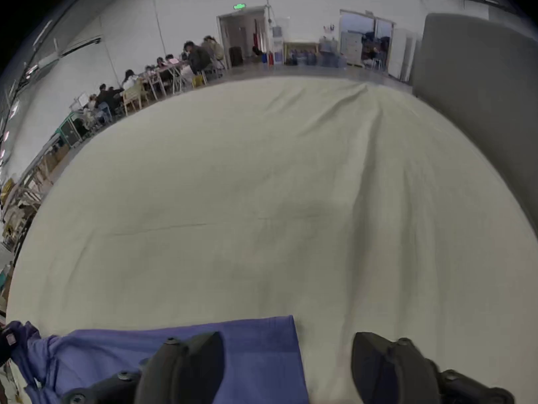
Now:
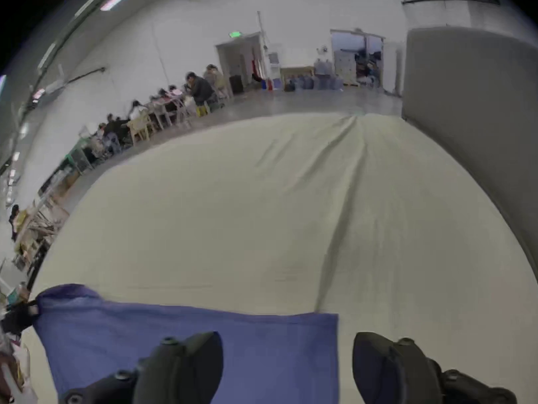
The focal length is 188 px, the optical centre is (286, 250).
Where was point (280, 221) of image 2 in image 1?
[296, 155]
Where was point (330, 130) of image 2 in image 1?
[341, 90]
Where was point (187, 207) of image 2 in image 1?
[183, 147]
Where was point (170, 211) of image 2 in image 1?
[163, 152]
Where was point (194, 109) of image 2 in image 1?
[190, 78]
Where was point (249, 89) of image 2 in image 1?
[248, 62]
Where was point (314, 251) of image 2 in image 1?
[339, 185]
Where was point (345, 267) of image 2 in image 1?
[378, 205]
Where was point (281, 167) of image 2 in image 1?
[292, 112]
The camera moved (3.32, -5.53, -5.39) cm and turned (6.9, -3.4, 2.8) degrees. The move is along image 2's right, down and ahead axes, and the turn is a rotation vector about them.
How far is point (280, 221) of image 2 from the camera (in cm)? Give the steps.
In image 1: (296, 155)
Lens distortion: too large to triangulate
Estimated depth ≈ 31.1 cm
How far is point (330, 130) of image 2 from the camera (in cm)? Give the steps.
In image 1: (341, 90)
Lens distortion: too large to triangulate
Estimated depth ≈ 54.7 cm
